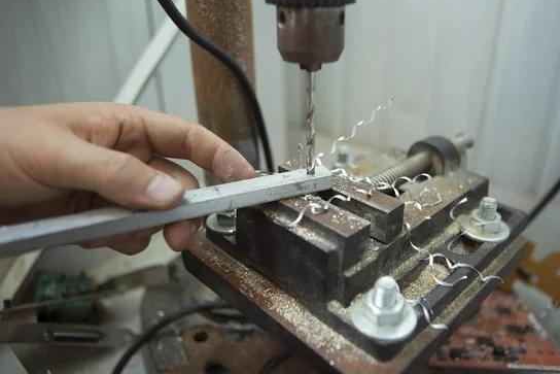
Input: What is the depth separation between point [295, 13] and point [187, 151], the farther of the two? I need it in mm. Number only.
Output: 122
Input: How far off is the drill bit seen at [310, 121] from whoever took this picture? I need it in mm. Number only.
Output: 365
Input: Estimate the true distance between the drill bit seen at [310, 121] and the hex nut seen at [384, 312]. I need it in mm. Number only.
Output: 115
